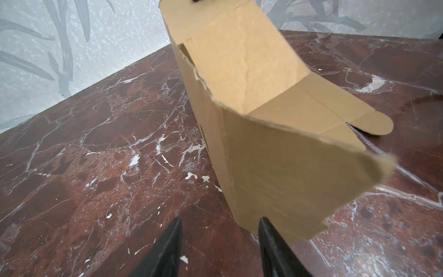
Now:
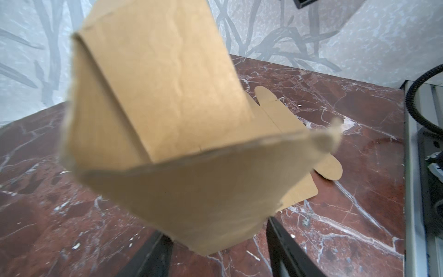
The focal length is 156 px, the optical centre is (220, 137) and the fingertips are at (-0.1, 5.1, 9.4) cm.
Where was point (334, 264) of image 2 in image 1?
[371, 222]
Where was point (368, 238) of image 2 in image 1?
[409, 195]
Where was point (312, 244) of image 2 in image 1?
[345, 204]
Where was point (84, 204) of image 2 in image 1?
[111, 179]
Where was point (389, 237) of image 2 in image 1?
[433, 193]
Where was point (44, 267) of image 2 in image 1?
[84, 234]
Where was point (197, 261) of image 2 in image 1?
[225, 224]
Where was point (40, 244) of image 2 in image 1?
[77, 216]
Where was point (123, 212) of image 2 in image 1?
[148, 185]
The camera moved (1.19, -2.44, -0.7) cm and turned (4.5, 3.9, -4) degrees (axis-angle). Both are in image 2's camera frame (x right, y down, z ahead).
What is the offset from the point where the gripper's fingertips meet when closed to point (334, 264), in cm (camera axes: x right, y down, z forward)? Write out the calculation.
Match in image 1: (371, 222)
Lens distortion: small, but non-square pixels can throw off triangulation
Estimated depth ≈ 15.9 cm
Right of the camera ≈ 11.6 cm
Down from the camera ≈ 12.1 cm
Offset = (right, down, depth) − fingertips = (11.6, 12.1, 15.9) − (-0.1, 5.1, 9.4) = (11.7, 7.0, 6.5) cm
Would the fingertips close on that exact spot? no
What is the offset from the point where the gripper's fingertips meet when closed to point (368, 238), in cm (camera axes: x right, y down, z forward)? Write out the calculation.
Match in image 1: (409, 195)
Lens distortion: small, but non-square pixels can throw off triangulation
Estimated depth ≈ 17.3 cm
Right of the camera ≈ 16.5 cm
Down from the camera ≈ 10.5 cm
Offset = (right, down, depth) − fingertips = (16.5, 10.5, 17.3) − (-0.1, 5.1, 9.4) = (16.6, 5.4, 7.9) cm
Would the fingertips close on that exact spot? no
